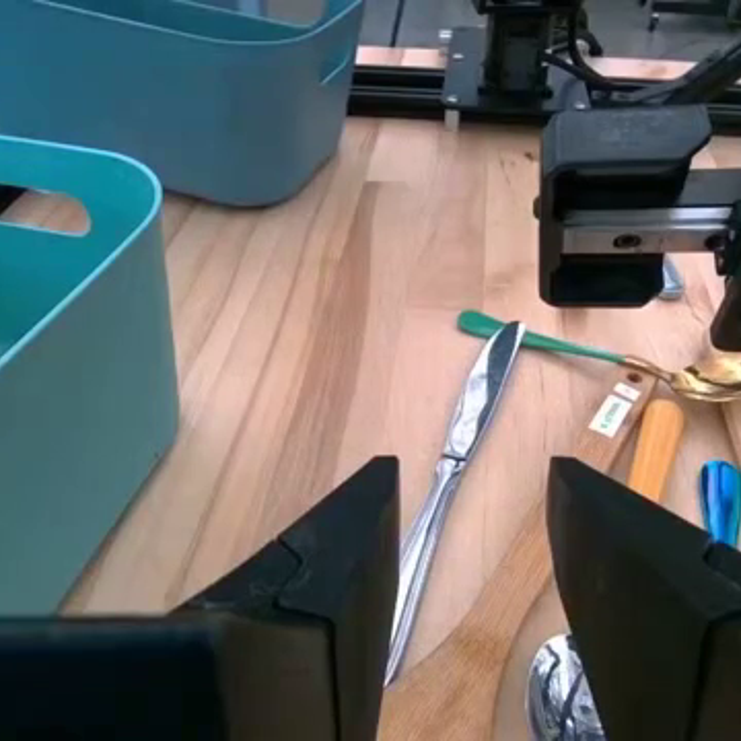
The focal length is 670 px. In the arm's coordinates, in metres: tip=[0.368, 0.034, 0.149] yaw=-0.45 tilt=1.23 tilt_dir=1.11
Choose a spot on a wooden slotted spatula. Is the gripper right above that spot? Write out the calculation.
Wooden slotted spatula: at (437, 707)
Where the gripper would land: below the picture
Offset right in the picture ≈ -0.002 m
Offset up in the picture ≈ 0.028 m
Picture right, in the arm's axes = (cos(yaw), sin(yaw)) = (cos(-0.45), sin(-0.45)) = (0.900, -0.435)
Picture up, in the arm's axes = (-sin(yaw), cos(yaw)) = (0.435, 0.900)
Move = offset right × picture right + offset up × picture up = -0.002 × (0.900, -0.435) + 0.028 × (0.435, 0.900) = (0.010, 0.026) m
Target = tip + move = (0.368, 0.034) + (0.010, 0.026) = (0.378, 0.060) m
Length of the move = √(0.010² + 0.026²) = 0.028 m
Lined up (within 0.02 m)? 0.028 ≥ 0.02, so no
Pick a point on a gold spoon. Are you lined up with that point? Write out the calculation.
Gold spoon: at (725, 377)
Where the gripper would land: below the picture
Offset right in the picture ≈ 0.140 m
Offset up in the picture ≈ 0.175 m
Picture right, in the arm's axes = (cos(yaw), sin(yaw)) = (cos(-0.45), sin(-0.45)) = (0.900, -0.435)
Picture up, in the arm's axes = (-sin(yaw), cos(yaw)) = (0.435, 0.900)
Move = offset right × picture right + offset up × picture up = 0.140 × (0.900, -0.435) + 0.175 × (0.435, 0.900) = (0.202, 0.097) m
Target = tip + move = (0.368, 0.034) + (0.202, 0.097) = (0.570, 0.131) m
Length of the move = √(0.202² + 0.097²) = 0.224 m
Lined up (within 0.02 m)? 0.224 ≥ 0.02, so no
